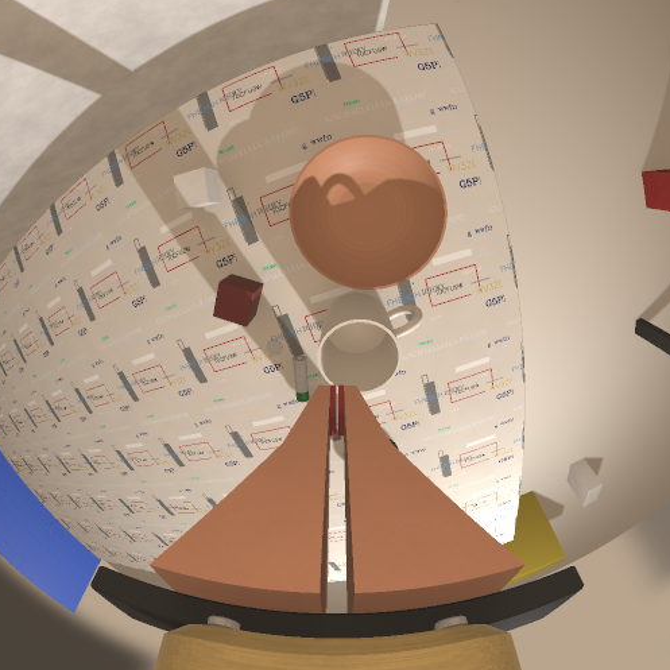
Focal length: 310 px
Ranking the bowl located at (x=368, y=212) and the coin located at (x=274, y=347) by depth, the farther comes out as the coin.
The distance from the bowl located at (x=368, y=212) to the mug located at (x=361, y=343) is 166mm.
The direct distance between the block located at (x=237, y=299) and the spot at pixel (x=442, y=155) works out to 297mm.
